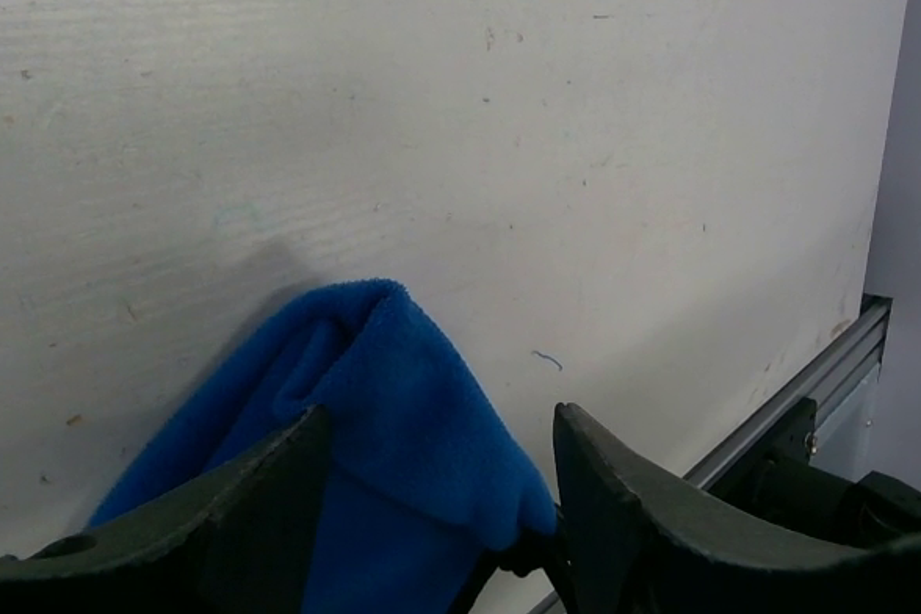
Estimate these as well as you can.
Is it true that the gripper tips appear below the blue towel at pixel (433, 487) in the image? no
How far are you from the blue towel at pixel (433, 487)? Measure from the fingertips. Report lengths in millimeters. around 49 mm
